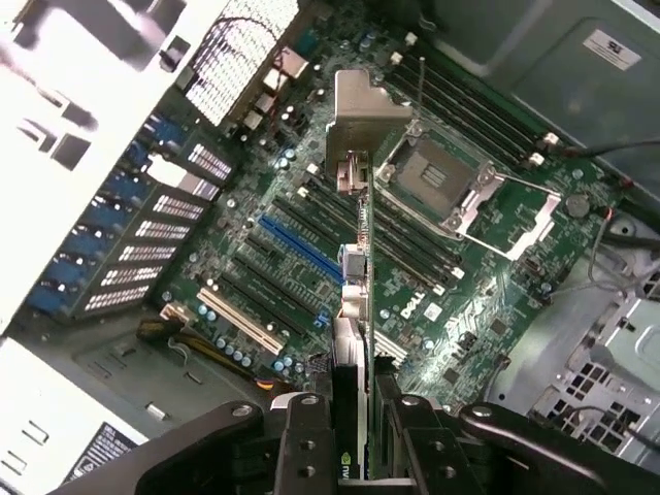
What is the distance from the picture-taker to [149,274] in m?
0.331

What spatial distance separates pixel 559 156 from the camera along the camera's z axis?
34.5 centimetres

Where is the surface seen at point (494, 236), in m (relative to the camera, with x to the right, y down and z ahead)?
(0.143, -0.014, 0.351)

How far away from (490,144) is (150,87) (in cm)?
27.1

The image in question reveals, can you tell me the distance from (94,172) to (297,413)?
6.98 inches

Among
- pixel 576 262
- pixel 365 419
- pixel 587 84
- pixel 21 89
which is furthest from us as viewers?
pixel 21 89

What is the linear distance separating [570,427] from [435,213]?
0.672 feet

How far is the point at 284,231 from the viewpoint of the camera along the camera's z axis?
355mm

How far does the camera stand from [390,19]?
0.353m

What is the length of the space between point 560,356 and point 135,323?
0.365m

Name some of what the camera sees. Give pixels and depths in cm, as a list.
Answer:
- processor socket [437, 186]: 35.0 cm

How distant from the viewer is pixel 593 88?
0.277 meters

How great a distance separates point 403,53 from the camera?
34.1cm

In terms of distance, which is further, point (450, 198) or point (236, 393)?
point (450, 198)

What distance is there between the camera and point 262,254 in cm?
35.0

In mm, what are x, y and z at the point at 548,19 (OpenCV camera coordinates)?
(138, -147, 253)

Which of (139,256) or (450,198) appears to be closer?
(139,256)

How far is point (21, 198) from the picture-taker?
1.238 feet
